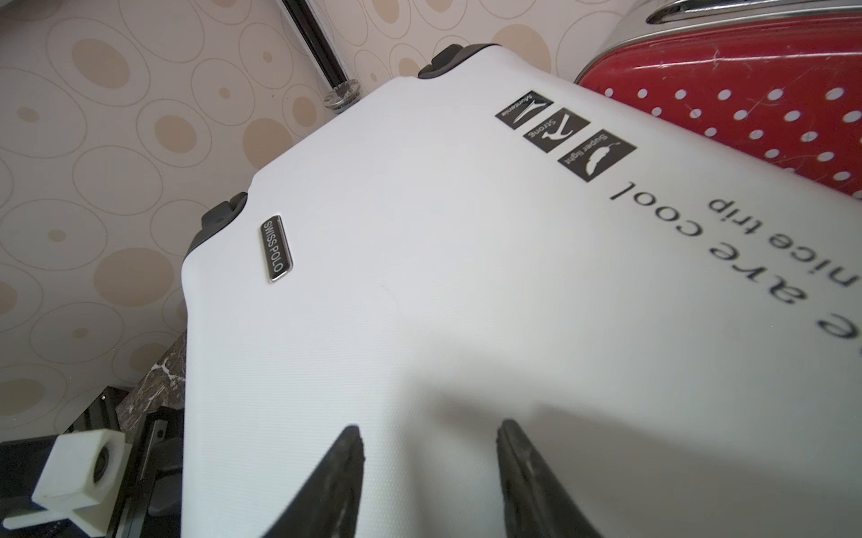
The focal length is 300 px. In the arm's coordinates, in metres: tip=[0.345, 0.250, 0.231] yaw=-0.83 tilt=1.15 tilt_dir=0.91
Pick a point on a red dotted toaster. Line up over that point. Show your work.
Red dotted toaster: pixel (746, 71)
Where the gripper would land: (445, 446)
Offset right in the picture ≈ 0.193 m
Offset up in the picture ≈ 0.190 m
Picture right, in the arm's axes = (cos(yaw), sin(yaw)) = (cos(-0.83), sin(-0.83)) = (0.675, -0.738)
Picture up, in the arm's axes = (-sin(yaw), cos(yaw)) = (0.738, 0.675)
Move = offset right × picture right + offset up × picture up = 0.193 × (0.675, -0.738) + 0.190 × (0.738, 0.675) = (0.270, -0.014) m
Goal = tip + move = (0.345, 0.250) + (0.270, -0.014) = (0.615, 0.236) m
Length of the move = √(0.270² + (-0.014)²) = 0.270 m
Lined up before moving (within 0.02 m)? 0.270 ≥ 0.02, so no
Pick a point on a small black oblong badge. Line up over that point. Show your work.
Small black oblong badge: pixel (279, 262)
Where the gripper would land: (445, 446)
Offset right in the picture ≈ -0.101 m
Offset up in the picture ≈ 0.095 m
Picture right, in the arm's axes = (cos(yaw), sin(yaw)) = (cos(-0.83), sin(-0.83)) = (0.675, -0.738)
Picture up, in the arm's axes = (-sin(yaw), cos(yaw)) = (0.738, 0.675)
Move = offset right × picture right + offset up × picture up = -0.101 × (0.675, -0.738) + 0.095 × (0.738, 0.675) = (0.002, 0.139) m
Goal = tip + move = (0.345, 0.250) + (0.002, 0.139) = (0.347, 0.389) m
Length of the move = √(0.002² + 0.139²) = 0.139 m
Lined up before moving (within 0.02 m)? 0.139 ≥ 0.02, so no
